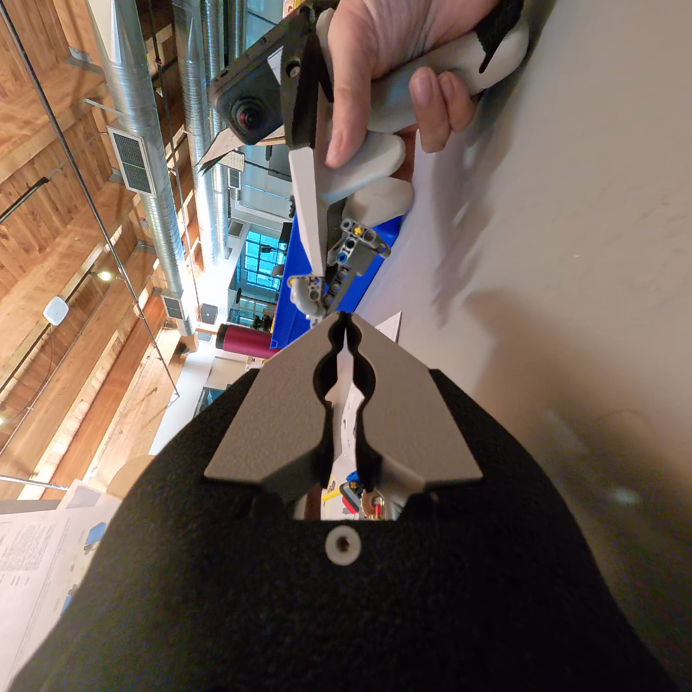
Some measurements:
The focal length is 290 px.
Prompt: Work out how far the point at column 409, row 424 is from the camera's viewpoint. Tell me briefly.
Response: Maybe 78 millimetres.

Prompt: distance the point at column 575, row 265 and the point at column 455, row 374
Tell me briefly.
Response: approx 72 millimetres

Prompt: For the log: distance between the point at column 69, row 396 and the point at column 199, row 26? Tell me briefly.
Response: roughly 5431 millimetres

Prompt: How far from the camera would you say the point at column 199, row 26 is? Tell me briefly.
Response: Roughly 4132 millimetres from the viewpoint.

Prompt: What's the distance from my viewpoint to the point at column 633, row 199? Answer in a sentence.
Response: The depth is 89 millimetres.

Prompt: Which has the lower depth value, the point at column 491, row 244 or the point at column 69, row 396? Answer in a sentence.
Response: That's the point at column 491, row 244.

Prompt: How far away does the point at column 455, row 374 sit from the point where this was shot? Tell me briefly.
Response: 155 millimetres or so.

